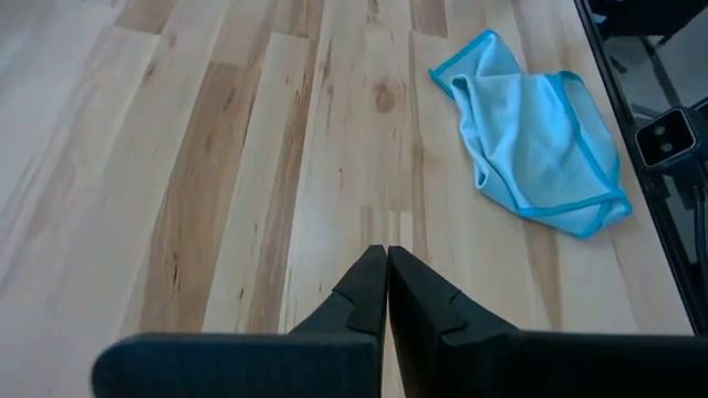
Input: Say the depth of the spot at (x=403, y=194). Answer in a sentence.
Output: The spot at (x=403, y=194) lies at roughly 280 mm from the camera.
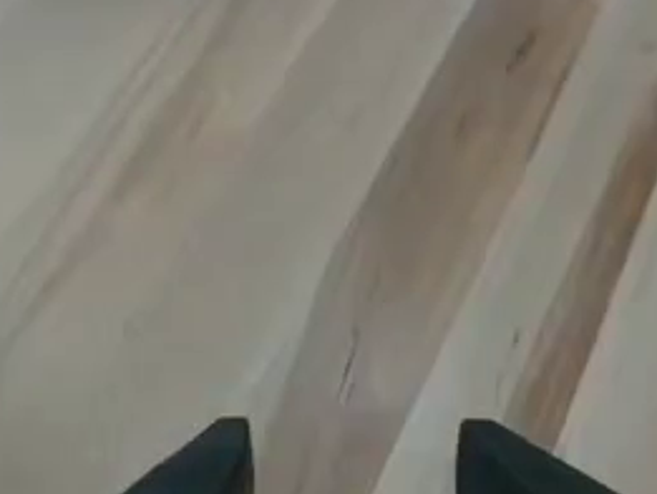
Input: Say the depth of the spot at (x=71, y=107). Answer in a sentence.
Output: The spot at (x=71, y=107) lies at roughly 263 mm from the camera.
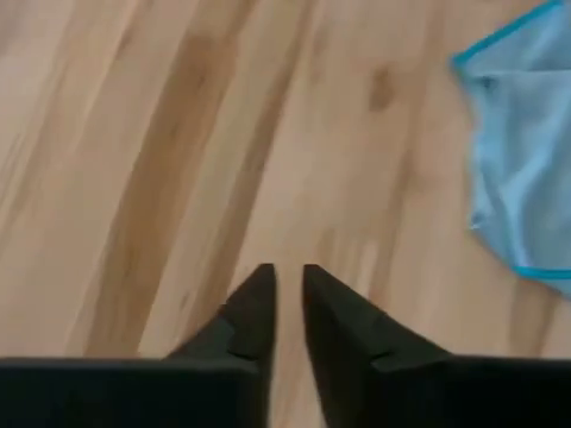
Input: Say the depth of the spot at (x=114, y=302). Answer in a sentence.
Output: The spot at (x=114, y=302) lies at roughly 242 mm from the camera.
